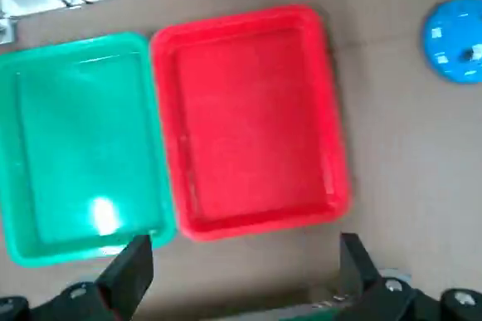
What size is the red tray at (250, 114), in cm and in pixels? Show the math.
Actual size ≈ 33.0 cm
Edges: (233, 15), (268, 231)
Apparent size = √((268 − 233)² + (231 − 15)²) = 219 px
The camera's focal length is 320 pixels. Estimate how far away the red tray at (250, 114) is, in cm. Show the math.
Distance = focal length × actual size / apparent size = 320 × 33.0 / 219 = 48.2 cm
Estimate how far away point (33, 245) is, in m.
0.505
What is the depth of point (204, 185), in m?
0.512
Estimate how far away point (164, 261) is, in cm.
51.0
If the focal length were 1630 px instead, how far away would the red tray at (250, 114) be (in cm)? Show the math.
Distance = focal length × actual size / apparent size = 1630 × 33.0 / 219 = 245.6 cm
